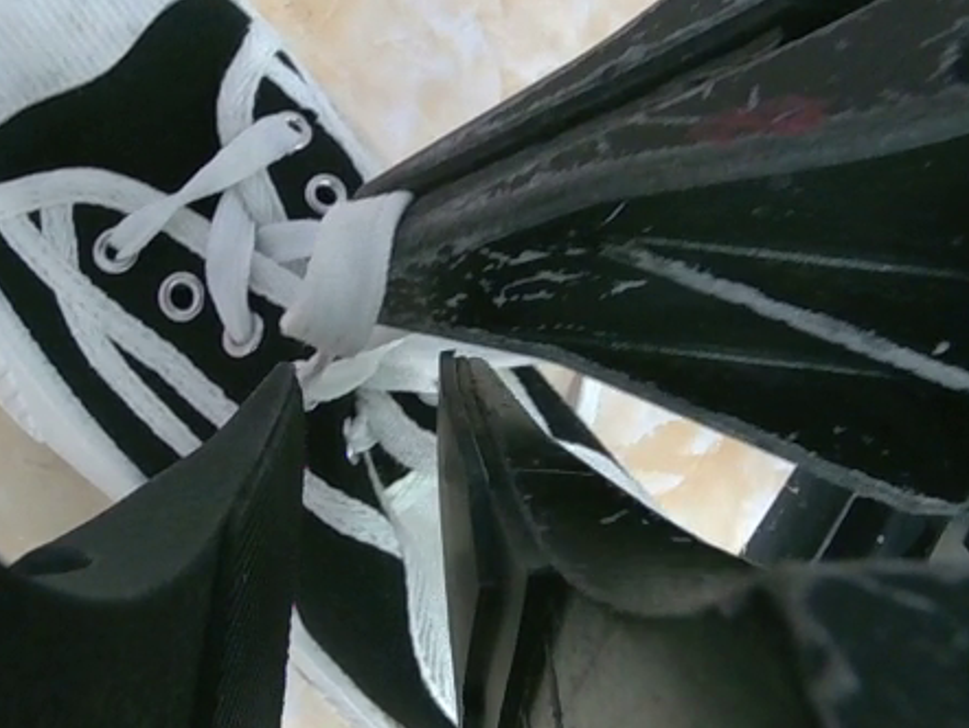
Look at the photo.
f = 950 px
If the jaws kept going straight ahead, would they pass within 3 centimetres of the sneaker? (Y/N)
N

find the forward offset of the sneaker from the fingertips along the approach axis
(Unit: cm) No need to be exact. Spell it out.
Five centimetres

